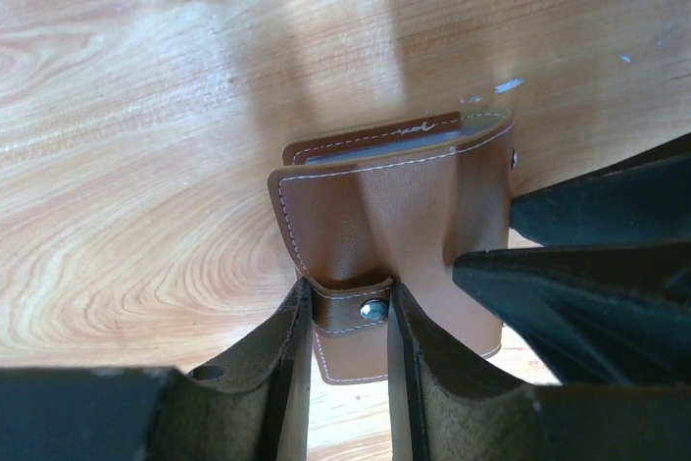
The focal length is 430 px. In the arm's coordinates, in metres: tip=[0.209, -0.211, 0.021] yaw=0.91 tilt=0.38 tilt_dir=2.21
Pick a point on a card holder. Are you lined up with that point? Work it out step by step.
Card holder: at (390, 193)
Spot straight below the gripper: (352, 289)
Offset right in the image ≈ 0.009 m
Offset up in the image ≈ 0.040 m
Image right, in the arm's axes = (cos(yaw), sin(yaw)) = (cos(0.91), sin(0.91)) = (0.614, 0.790)
Image up, in the arm's axes = (-sin(yaw), cos(yaw)) = (-0.790, 0.614)
Move = offset right × image right + offset up × image up = 0.009 × (0.614, 0.790) + 0.040 × (-0.790, 0.614) = (-0.026, 0.032) m
Goal = tip + move = (0.209, -0.211) + (-0.026, 0.032) = (0.183, -0.179) m
Distance to move = √((-0.026)² + 0.032²) = 0.041 m
Lined up (within 0.02 m)? 0.041 ≥ 0.02, so no
